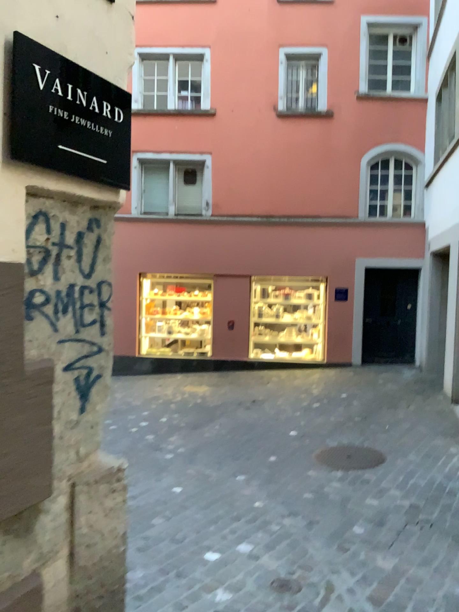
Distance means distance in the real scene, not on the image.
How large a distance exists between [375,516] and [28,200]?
3.40 meters

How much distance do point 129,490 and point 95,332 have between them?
273 cm

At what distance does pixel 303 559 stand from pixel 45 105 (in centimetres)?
293

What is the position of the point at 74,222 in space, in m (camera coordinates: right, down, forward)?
(-0.60, -0.30, 1.99)

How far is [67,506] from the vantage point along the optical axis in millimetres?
2004

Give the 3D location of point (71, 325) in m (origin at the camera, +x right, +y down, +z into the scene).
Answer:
(-0.62, 0.10, 2.01)

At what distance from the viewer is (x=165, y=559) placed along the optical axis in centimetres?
312

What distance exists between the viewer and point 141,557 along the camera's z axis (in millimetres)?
3154

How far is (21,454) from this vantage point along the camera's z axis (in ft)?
5.80

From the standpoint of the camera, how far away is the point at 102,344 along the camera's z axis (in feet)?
7.15

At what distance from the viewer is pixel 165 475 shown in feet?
15.7

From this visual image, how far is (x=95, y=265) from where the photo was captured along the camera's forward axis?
2105 millimetres

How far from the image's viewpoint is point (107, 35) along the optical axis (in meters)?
2.03

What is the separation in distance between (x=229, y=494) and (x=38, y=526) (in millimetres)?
2636

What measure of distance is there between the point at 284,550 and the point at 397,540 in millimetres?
801

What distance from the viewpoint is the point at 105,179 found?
2006 mm

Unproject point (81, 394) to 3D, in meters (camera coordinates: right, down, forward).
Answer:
(-0.60, 0.39, 2.08)
